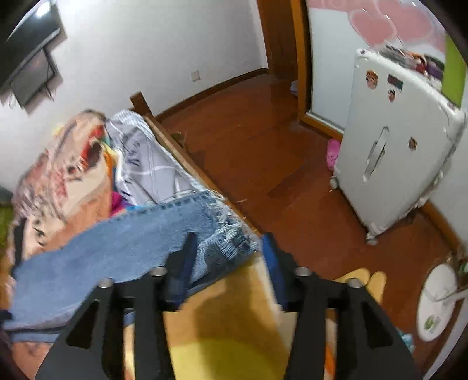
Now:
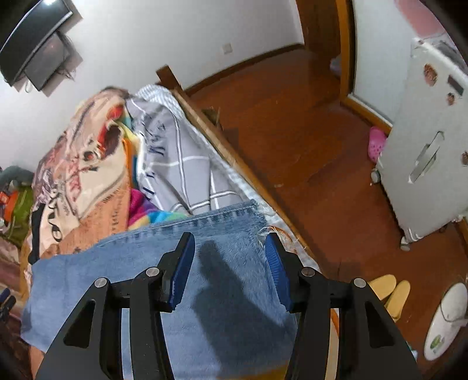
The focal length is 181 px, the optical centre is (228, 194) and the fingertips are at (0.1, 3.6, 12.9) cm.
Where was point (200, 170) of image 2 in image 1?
[167, 176]
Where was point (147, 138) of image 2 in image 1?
[124, 153]
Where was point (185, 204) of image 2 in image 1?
[155, 202]
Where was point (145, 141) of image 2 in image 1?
[123, 155]
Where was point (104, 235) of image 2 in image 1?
[89, 225]
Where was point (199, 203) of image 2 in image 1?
[166, 199]
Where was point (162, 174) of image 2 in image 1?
[137, 180]
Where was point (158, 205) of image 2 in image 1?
[134, 204]
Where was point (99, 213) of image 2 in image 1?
[83, 213]
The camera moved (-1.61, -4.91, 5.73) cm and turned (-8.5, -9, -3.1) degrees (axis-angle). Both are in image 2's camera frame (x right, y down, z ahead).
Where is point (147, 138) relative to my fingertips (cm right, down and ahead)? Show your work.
Match in image 1: (124, 153)
Lens distortion: too large to triangulate
Depth ~ 28.8 cm
Right of the camera ~ -14.3 cm
Down from the camera ~ -10.0 cm
Offset = (right, down, depth) - fingertips = (-14.3, -10.0, 28.8) - (0.1, 3.6, 12.9) = (-14.4, -13.6, 15.9) cm
Between the fingers? no
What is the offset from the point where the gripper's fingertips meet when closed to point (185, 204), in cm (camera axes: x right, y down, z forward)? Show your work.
Match in image 1: (155, 202)
Lens distortion: small
Corrected for the turn = (155, 202) rotated by (8.5, 9, 3.1) degrees = (186, 172)
Parallax in y = 172 - 204 = -32 px
Pixels from centre = 172 - 194 = -22 px
Depth = (focal length * move down - pixels from centre * move ahead) / parallax = (181 * (-4.91) - (-22) * 5.73) / (-32) = (-888.71 - (-126.06)) / (-32) = -762.65 / (-32) = 23.8 cm
Right of the camera = (x - centre x) * depth / focal length = (185 - 228) * 23.8 / 181 = -5.7 cm
Down from the camera = (y - centre y) * depth / focal length = (204 - 194) * 23.8 / 181 = 1.3 cm
Offset = (right, down, depth) - fingertips = (-5.7, 1.3, 23.8) - (0.1, 3.6, 12.9) = (-5.8, -2.3, 10.9) cm
Between the fingers? no
